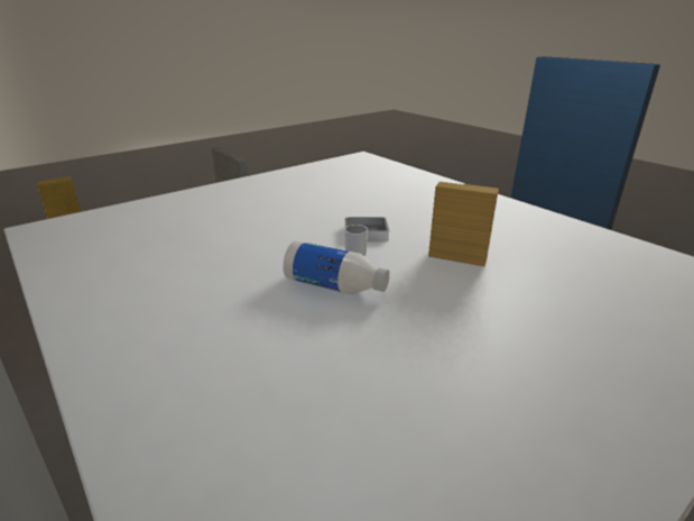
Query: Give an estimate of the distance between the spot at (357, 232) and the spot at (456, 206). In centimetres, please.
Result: 16cm
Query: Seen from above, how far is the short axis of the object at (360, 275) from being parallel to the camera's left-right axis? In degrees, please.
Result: 67°
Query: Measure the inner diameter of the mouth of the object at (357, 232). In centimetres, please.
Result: 3cm
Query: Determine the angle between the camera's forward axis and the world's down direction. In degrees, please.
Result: 62°
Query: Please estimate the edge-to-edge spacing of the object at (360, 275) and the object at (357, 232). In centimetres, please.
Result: 6cm
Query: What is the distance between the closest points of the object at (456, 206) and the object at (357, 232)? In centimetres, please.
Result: 9cm
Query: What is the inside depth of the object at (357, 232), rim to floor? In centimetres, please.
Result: 4cm
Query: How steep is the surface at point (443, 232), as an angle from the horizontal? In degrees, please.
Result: 90°
